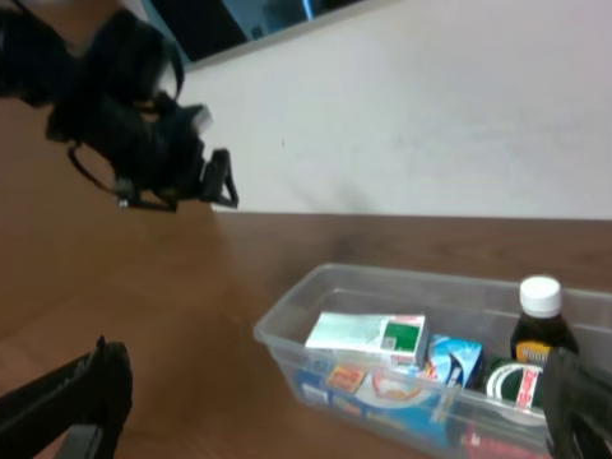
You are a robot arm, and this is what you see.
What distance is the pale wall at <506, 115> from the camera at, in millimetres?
572 mm.
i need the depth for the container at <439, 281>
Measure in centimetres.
About 39.4 cm.
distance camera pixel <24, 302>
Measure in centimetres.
It's roughly 89.2 cm from the lens.
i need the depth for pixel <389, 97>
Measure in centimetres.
Roughly 67.8 cm.
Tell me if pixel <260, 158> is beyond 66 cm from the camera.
Yes
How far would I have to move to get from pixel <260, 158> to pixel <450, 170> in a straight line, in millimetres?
Estimated: 454 mm.
